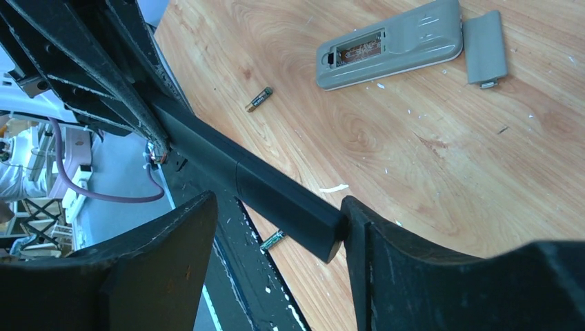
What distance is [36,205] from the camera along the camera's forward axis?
2.71 metres

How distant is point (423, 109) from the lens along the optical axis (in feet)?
0.80

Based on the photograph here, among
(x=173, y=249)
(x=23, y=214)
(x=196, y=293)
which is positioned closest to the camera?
(x=173, y=249)

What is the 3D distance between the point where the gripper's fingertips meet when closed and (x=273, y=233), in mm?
187

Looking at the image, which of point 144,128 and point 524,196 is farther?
point 524,196

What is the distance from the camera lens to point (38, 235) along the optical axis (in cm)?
258.0

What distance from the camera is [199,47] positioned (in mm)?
500

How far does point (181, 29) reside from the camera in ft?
1.81

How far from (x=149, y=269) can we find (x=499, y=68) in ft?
0.80

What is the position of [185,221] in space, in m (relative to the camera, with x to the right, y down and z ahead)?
(-0.037, 0.020, 0.105)

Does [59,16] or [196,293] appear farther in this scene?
[59,16]

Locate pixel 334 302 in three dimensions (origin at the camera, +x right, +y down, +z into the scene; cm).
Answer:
(4.3, 13.0, 27.6)

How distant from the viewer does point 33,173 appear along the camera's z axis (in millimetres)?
1150

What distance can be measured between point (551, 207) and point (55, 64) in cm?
31.1

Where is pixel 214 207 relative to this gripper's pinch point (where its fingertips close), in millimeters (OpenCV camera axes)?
(-30, 3, -6)

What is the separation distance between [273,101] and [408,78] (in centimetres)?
16.2

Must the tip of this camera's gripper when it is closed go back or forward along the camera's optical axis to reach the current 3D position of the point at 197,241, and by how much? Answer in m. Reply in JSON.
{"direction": "back", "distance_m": 0.032}

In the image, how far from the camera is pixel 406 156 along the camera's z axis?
249 mm

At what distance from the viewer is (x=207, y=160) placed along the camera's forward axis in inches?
6.05

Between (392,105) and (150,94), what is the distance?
19.6 cm

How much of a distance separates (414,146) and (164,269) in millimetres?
218

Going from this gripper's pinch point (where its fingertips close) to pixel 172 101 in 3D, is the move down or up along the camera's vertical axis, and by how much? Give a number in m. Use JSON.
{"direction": "up", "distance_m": 0.053}

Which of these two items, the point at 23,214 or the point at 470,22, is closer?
the point at 470,22

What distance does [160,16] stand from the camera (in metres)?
0.66

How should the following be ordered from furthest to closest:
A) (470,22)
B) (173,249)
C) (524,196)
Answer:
1. (470,22)
2. (524,196)
3. (173,249)

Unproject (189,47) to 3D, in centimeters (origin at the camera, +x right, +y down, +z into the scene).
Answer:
(-17.7, -20.6, 52.2)

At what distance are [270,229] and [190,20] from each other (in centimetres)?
41.7
